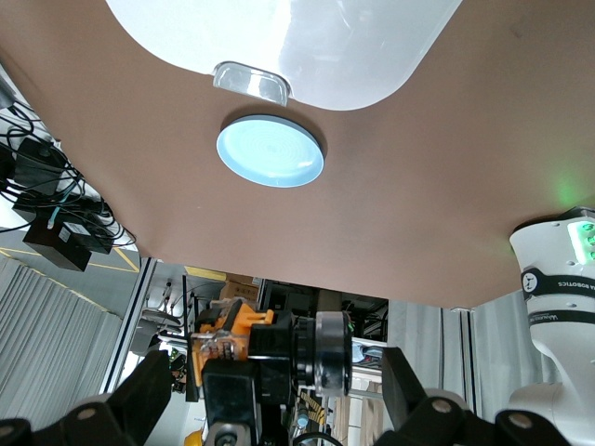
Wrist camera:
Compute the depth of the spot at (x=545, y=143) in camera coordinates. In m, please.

Roughly 0.520 meters from the viewpoint.

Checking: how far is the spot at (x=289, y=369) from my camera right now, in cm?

27.2 centimeters, roughly.

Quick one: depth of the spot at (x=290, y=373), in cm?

It's 27.3 centimeters away.

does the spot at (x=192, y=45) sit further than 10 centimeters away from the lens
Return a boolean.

True

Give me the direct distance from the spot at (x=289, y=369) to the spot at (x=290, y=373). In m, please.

Approximately 0.005 meters.

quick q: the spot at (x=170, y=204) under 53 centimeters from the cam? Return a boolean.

False

